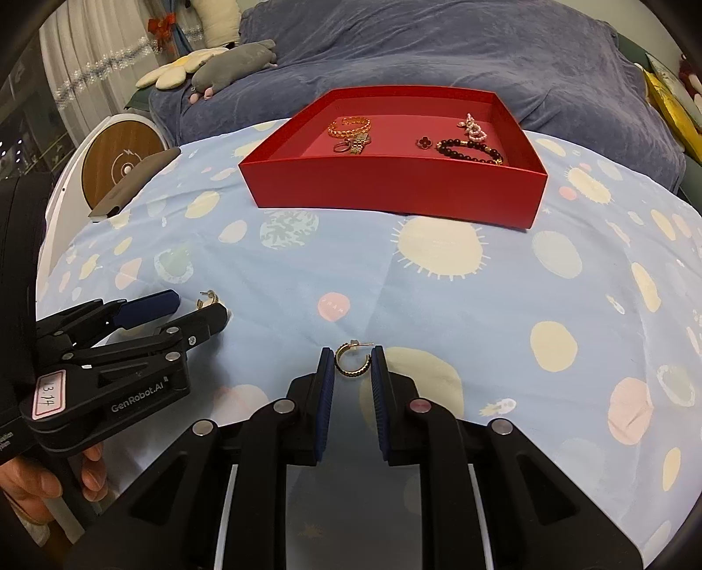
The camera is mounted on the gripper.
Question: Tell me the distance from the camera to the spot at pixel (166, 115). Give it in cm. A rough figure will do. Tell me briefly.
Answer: I'd say 83 cm.

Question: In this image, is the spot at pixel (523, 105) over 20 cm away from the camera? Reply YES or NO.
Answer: YES

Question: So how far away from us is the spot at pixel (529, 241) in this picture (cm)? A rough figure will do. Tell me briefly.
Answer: 17 cm, roughly.

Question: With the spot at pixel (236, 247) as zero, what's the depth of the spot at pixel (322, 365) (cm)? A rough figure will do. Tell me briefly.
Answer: Looks like -10 cm.

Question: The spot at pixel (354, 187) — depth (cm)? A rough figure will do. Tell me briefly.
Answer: Approximately 19 cm.

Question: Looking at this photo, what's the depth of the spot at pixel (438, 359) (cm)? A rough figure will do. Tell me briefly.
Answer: That's 13 cm.

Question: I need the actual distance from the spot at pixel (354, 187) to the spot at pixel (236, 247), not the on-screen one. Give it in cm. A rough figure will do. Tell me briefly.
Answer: I'd say 11 cm.

